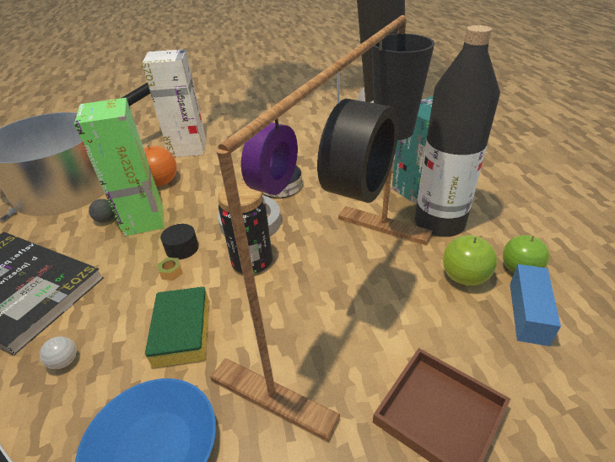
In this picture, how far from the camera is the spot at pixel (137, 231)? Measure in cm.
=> 74.0
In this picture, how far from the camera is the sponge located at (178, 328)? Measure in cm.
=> 54.1
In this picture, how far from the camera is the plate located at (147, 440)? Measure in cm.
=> 45.9
